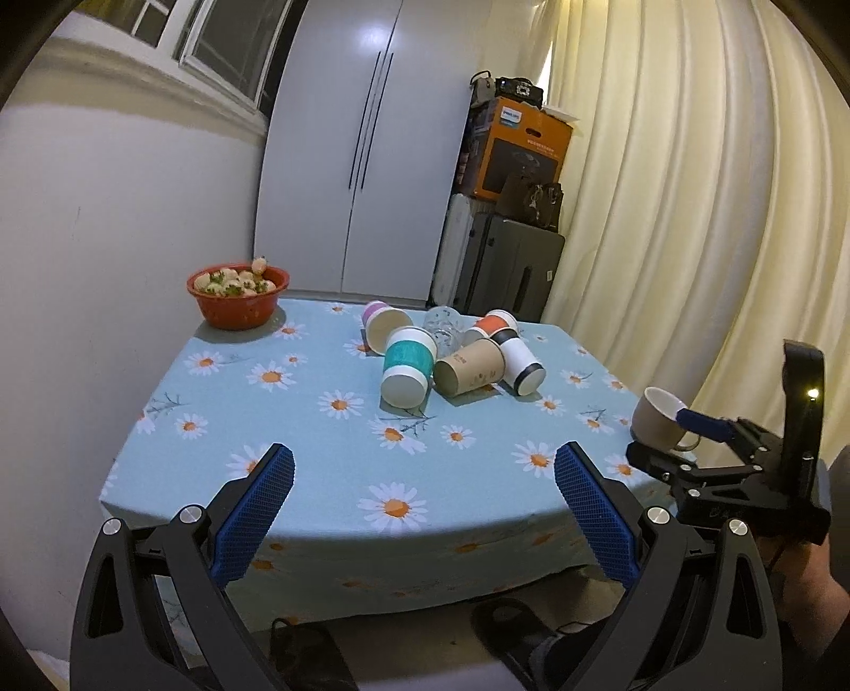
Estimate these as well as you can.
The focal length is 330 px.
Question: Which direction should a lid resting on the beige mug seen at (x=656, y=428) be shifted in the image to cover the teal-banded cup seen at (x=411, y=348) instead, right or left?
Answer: left

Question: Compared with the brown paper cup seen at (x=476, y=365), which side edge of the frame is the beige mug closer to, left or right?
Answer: right

